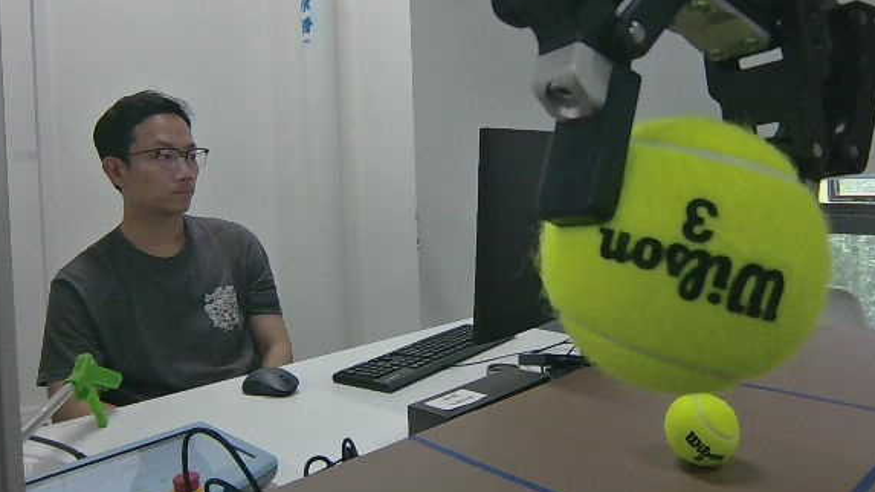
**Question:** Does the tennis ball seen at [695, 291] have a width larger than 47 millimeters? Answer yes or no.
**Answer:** Yes

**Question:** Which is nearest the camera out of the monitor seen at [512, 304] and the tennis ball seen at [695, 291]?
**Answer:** tennis ball

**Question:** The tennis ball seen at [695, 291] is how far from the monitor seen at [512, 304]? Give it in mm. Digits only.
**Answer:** 933

